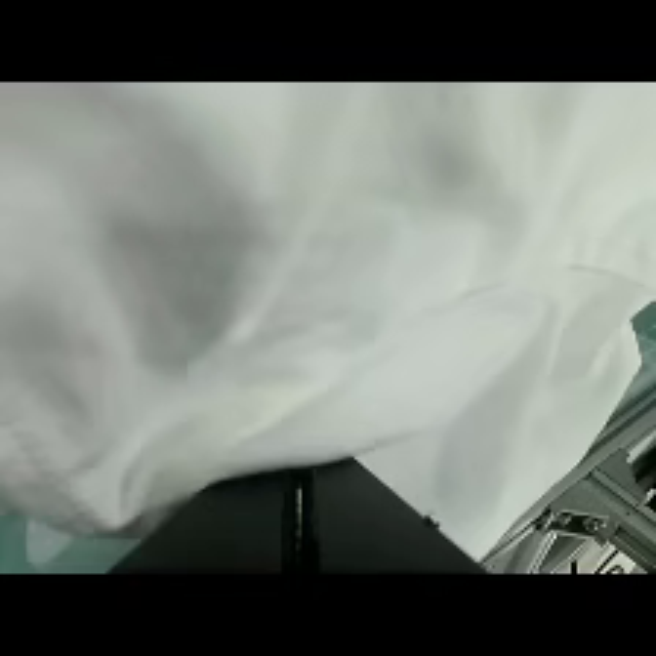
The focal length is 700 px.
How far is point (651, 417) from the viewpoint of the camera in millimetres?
398

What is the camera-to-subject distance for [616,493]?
0.406 m
